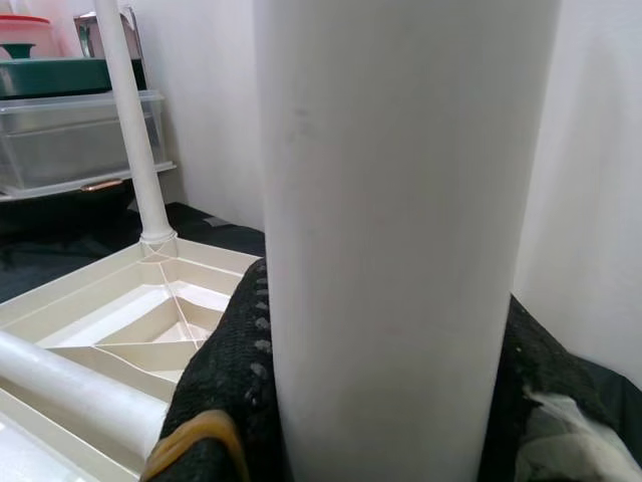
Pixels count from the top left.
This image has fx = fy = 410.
Prompt: Find the depth of the surface at (316,148). Reply in plain English.
Response: In camera coordinates, the surface at (316,148) has a depth of 5.7 cm.

Prompt: Say the depth of the surface at (597,205). Reply in plain English.
Response: The surface at (597,205) is at a depth of 37.1 cm.

Prompt: how far away is the surface at (152,19) from the camera in this shot
Reply in plain English.
Response: The surface at (152,19) lies at roughly 67.8 cm from the camera.

